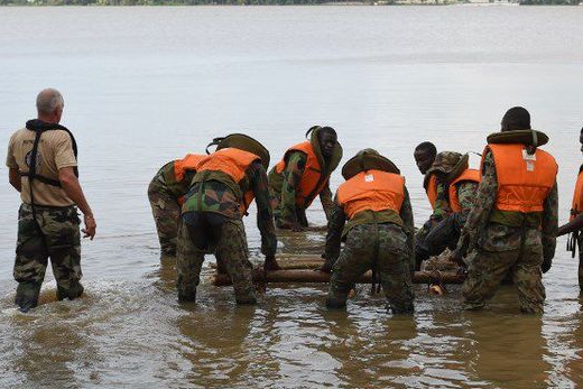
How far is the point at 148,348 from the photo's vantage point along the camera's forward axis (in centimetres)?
864

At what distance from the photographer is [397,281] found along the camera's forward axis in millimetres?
9117

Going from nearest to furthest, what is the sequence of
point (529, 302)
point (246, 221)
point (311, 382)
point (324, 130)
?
point (311, 382) → point (529, 302) → point (324, 130) → point (246, 221)

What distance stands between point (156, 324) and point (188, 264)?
24.0 inches

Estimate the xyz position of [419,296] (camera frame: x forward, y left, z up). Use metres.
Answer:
(10.13, -1.20, -0.96)

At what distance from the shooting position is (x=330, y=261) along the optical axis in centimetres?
963

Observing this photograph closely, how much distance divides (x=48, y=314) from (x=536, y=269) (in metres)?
4.17

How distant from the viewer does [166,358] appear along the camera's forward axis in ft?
27.5

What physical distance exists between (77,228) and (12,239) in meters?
4.43

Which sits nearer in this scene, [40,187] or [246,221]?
[40,187]

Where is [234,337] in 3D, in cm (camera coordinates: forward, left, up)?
(890, 47, -118)

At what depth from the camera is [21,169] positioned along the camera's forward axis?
889 centimetres

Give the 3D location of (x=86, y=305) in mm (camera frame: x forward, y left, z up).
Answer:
(9733, 1839, -998)

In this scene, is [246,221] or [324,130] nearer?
[324,130]

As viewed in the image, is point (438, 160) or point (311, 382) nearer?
point (311, 382)

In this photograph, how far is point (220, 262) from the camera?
9690 mm

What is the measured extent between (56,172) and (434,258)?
3.82 meters

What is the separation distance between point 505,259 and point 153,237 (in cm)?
560

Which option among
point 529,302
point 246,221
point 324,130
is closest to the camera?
point 529,302

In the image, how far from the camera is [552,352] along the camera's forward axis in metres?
8.43

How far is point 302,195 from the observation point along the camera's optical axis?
40.8ft

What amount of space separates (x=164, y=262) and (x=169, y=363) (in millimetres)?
3702

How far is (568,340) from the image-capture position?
876 centimetres
